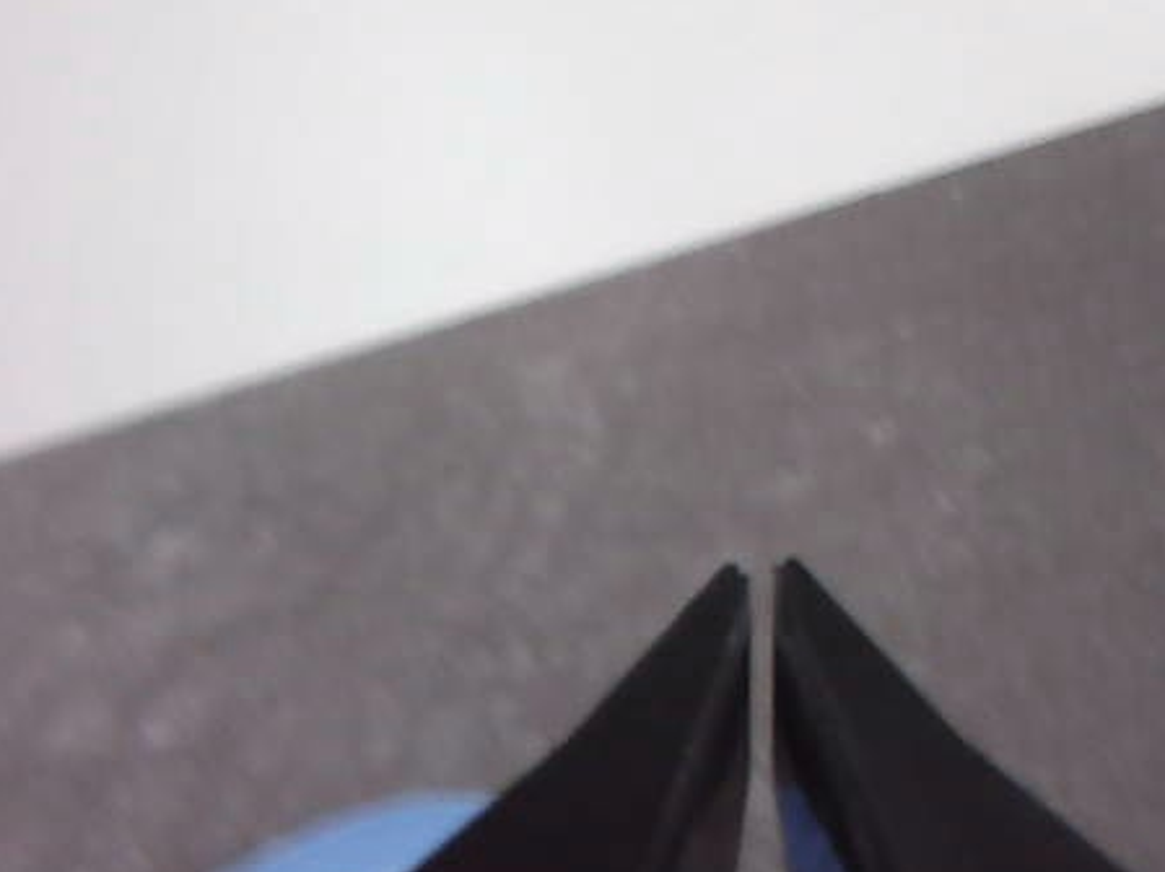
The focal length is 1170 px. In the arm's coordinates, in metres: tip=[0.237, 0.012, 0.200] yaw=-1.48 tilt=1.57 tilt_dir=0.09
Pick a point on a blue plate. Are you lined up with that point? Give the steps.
Blue plate: at (333, 865)
Going straight down, the gripper lands: below the picture
Gap right in the picture ≈ -0.200 m
Gap up in the picture ≈ 0.173 m
Picture right, in the arm's axes = (cos(yaw), sin(yaw)) = (cos(-1.48), sin(-1.48)) = (0.091, -0.996)
Picture up, in the arm's axes = (-sin(yaw), cos(yaw)) = (0.996, 0.091)
Move = gap right · picture right + gap up · picture up = -0.200 · (0.091, -0.996) + 0.173 · (0.996, 0.091) = (0.154, 0.215) m
Goal = tip + move = (0.237, 0.012) + (0.154, 0.215) = (0.391, 0.227) m
Distance to move = √(0.154² + 0.215²) = 0.264 m
Lined up (within 0.02 m)? 0.264 ≥ 0.02, so no
